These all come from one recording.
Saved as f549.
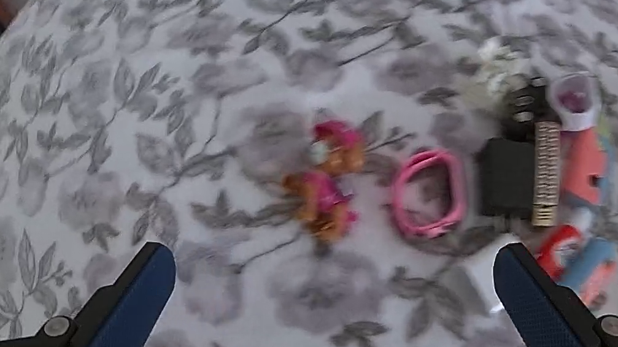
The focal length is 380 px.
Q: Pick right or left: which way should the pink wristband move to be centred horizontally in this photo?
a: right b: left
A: b
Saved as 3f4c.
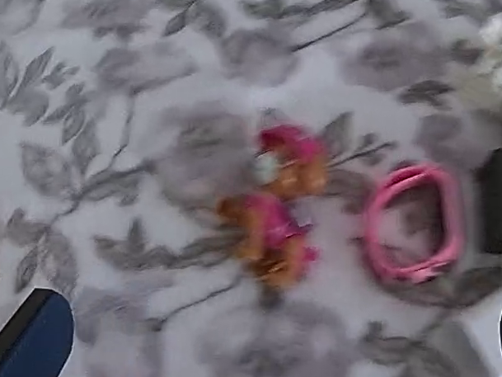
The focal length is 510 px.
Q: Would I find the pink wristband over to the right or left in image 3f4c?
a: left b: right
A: b
